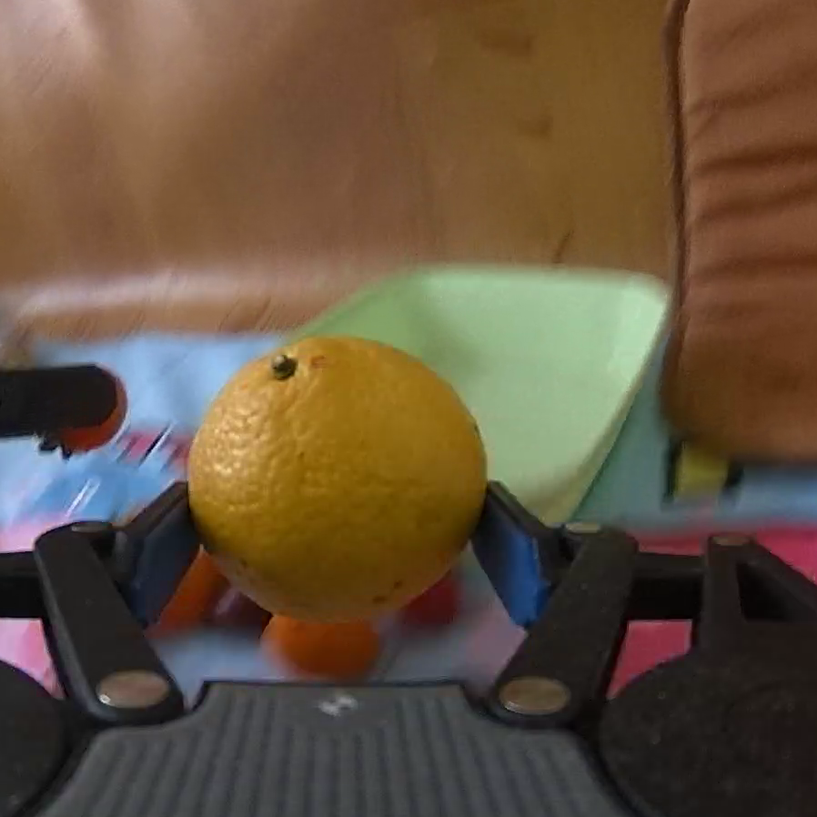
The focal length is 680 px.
1. Does the big yellow lemon @ <337, 463> measure wider than 10 cm across? Write 1 for yes and 0 for no.
0
2. Let me check the distance from the big yellow lemon @ <337, 463> to the green bowl @ <543, 352>. Measure in centimeters.
27.3
